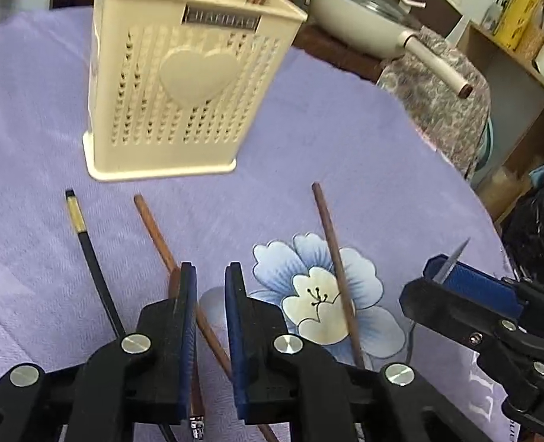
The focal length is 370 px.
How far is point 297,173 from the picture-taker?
361 millimetres

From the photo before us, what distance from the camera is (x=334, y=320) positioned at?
0.867 feet

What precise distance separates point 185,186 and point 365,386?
245 millimetres

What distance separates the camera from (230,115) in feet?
0.898

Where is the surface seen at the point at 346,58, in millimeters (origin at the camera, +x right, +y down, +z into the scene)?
(177, -350, 737)

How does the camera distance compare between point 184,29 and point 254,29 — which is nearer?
point 184,29

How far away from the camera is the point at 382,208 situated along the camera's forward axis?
372 millimetres

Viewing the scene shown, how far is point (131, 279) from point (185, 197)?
0.294 feet

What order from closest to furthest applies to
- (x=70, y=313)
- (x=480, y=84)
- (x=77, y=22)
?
(x=70, y=313)
(x=77, y=22)
(x=480, y=84)

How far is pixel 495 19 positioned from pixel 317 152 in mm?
1180

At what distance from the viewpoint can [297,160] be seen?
0.376m

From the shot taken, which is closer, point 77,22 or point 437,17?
point 77,22

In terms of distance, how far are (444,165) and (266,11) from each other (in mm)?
393

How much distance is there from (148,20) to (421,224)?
1.082 feet

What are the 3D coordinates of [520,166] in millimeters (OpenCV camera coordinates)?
(911, -159, 1087)

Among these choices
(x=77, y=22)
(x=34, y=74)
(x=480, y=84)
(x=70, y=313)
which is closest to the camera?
(x=70, y=313)

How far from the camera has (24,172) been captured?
23.1 centimetres

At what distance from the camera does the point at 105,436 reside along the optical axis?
0.052m

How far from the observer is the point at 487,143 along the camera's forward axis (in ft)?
3.482

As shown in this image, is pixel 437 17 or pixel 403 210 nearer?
pixel 403 210

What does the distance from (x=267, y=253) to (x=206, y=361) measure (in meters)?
0.101

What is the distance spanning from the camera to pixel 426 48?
2.188 feet

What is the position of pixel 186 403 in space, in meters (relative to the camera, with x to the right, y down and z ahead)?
(-0.016, 0.040, 0.070)
